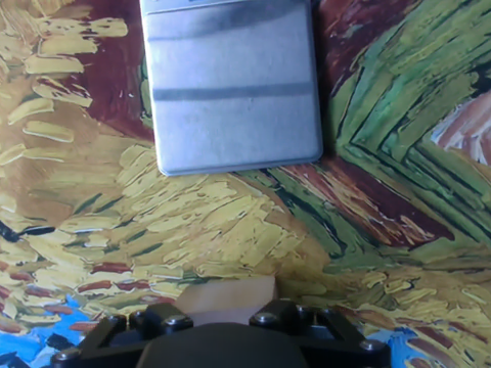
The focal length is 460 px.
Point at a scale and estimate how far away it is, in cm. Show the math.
Location: (233, 84)
Edges: (149, 89), (315, 74)
Apparent span = √((315 − 149)² + (89 − 74)²) = 167 px
Actual span ≈ 10.0 cm
Distance from the camera = focal length × actual span ÷ apparent span = 460 × 10.0 ÷ 167 = 27.5 cm
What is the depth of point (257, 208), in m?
0.288
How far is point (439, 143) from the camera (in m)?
0.274
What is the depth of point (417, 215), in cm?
27.6
